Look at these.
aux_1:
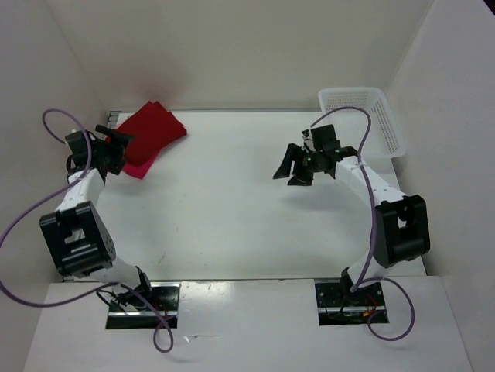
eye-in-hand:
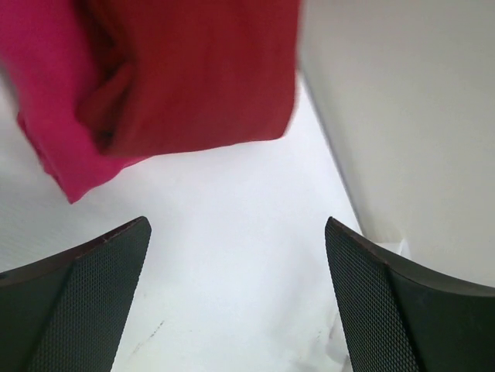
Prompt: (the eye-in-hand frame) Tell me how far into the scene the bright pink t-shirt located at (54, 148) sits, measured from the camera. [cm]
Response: 20.0

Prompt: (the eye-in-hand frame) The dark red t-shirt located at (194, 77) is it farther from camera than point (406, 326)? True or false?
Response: True

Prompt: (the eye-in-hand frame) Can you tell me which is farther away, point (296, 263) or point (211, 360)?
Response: point (296, 263)

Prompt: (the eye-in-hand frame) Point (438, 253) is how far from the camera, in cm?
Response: 76.8

